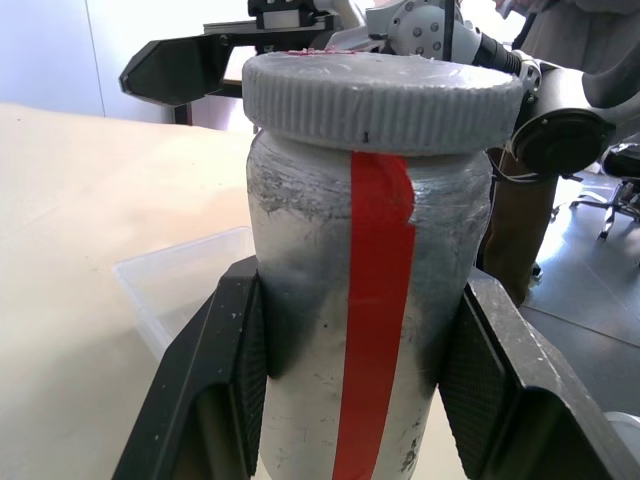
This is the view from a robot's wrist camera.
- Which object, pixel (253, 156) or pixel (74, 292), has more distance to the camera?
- Pixel (74, 292) is the more distant one.
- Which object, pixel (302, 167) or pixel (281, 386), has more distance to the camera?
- Pixel (281, 386) is the more distant one.
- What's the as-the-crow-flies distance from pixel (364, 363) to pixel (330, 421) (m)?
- Best guess: 0.018 meters.
